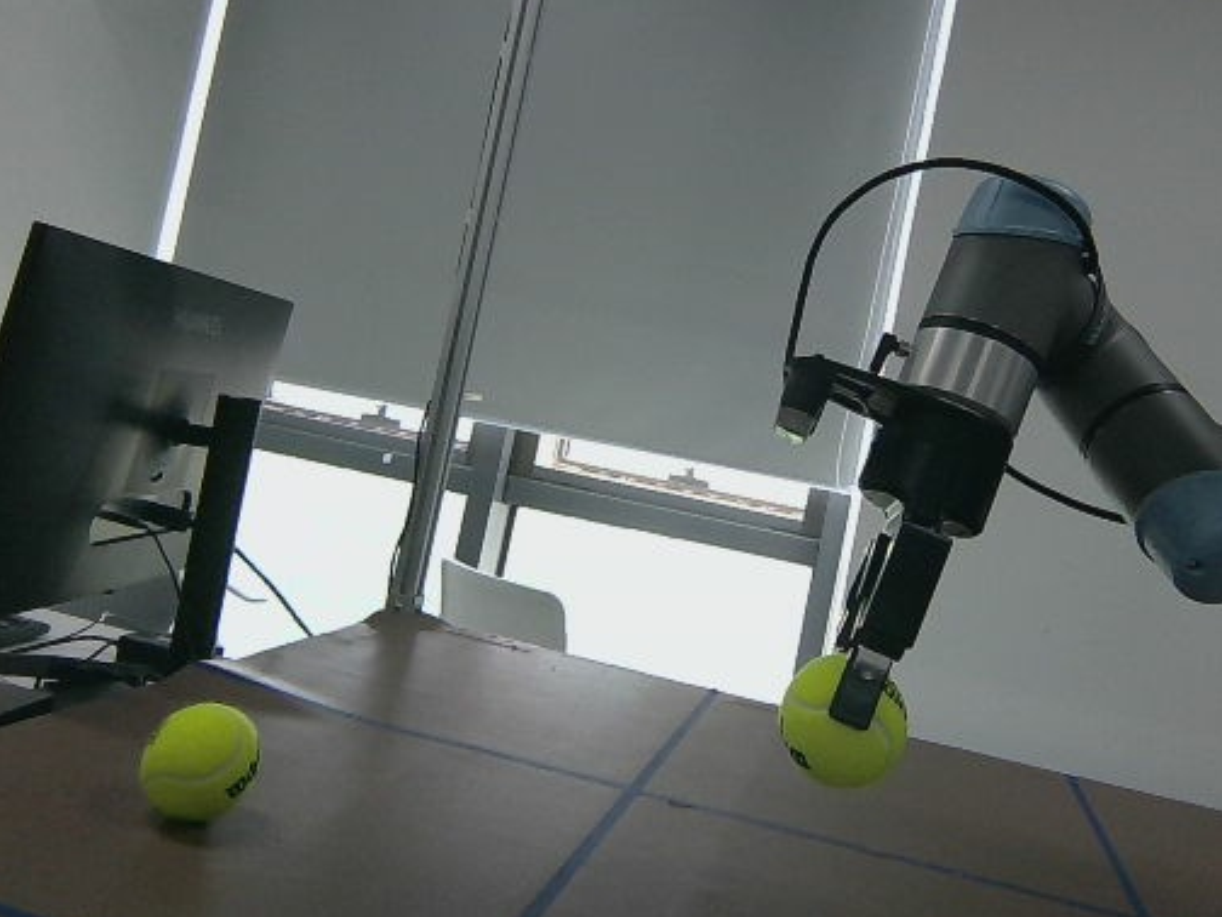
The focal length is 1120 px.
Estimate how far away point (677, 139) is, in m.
2.619
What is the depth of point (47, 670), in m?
1.060
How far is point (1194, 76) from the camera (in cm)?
243.0
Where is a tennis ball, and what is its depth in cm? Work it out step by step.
Location: (200, 762)
Endpoints: (198, 704), (198, 821)
Size in pixels = 821 - 704 = 117 px
True size ~ 6.7 cm
Distance from the camera = focal length * true size / size in pixels = 1120 * 6.7 / 117 = 64.1 cm
